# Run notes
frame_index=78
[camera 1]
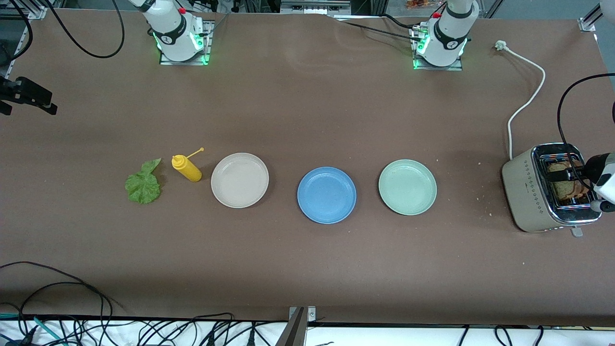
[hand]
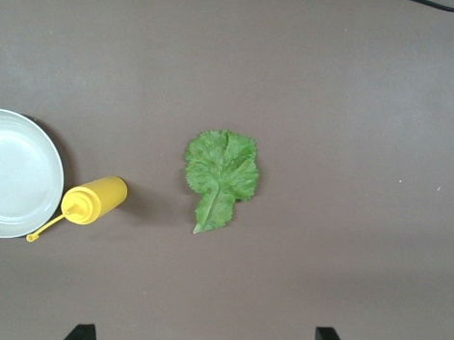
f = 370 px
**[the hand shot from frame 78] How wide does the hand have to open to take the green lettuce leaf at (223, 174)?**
Approx. 11 cm

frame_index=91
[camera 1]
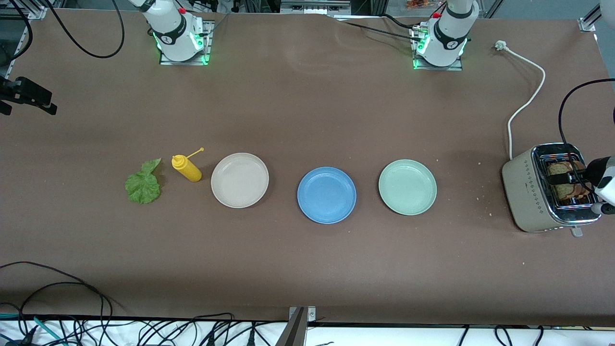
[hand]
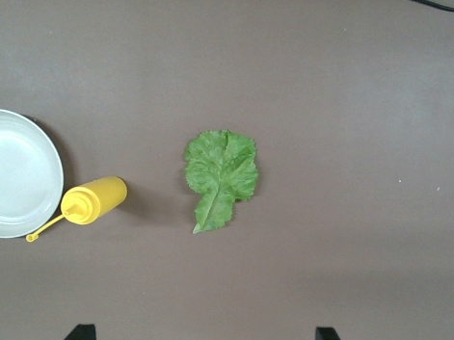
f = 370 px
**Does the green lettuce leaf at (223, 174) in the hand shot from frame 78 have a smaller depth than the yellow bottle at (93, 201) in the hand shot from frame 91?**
No

